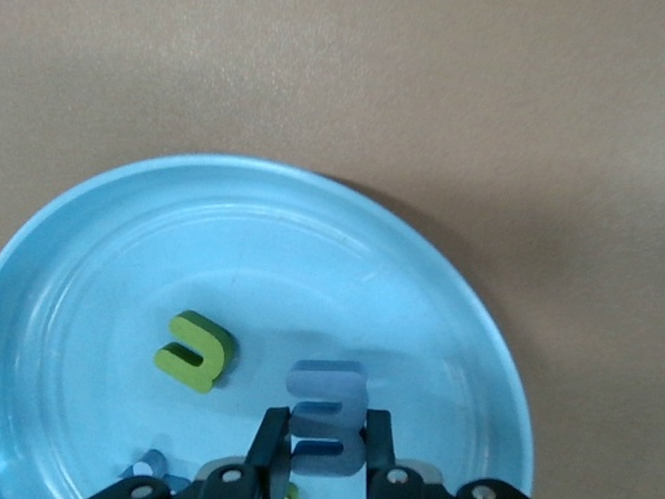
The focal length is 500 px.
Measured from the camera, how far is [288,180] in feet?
0.488

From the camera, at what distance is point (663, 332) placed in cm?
16.0

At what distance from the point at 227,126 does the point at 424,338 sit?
0.099m

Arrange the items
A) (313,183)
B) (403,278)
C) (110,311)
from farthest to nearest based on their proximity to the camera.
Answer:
1. (110,311)
2. (403,278)
3. (313,183)

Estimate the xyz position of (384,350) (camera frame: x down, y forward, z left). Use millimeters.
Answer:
(35, 173, -18)

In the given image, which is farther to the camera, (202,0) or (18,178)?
(18,178)

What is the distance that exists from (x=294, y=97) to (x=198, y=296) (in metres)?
0.077

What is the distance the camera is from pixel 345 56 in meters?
0.163

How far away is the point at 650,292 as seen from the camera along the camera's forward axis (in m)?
0.159

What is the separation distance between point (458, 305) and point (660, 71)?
0.093 m

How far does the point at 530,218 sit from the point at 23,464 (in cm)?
21.1

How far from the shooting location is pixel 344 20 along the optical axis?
0.161 meters

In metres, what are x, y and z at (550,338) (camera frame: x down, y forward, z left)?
(0.031, 0.167, -0.075)

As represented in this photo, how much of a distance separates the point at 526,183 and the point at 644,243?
0.140ft

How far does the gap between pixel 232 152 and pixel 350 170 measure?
1.64 inches

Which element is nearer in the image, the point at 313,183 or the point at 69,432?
the point at 313,183

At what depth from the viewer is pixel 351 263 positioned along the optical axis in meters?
0.168

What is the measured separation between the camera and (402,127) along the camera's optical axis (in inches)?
6.46

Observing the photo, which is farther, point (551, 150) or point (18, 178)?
point (18, 178)

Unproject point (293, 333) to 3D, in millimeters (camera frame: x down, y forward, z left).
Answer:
(30, 179, 14)

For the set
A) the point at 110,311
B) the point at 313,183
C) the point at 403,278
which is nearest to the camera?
the point at 313,183

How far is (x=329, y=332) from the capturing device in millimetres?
176

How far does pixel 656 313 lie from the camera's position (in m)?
0.159
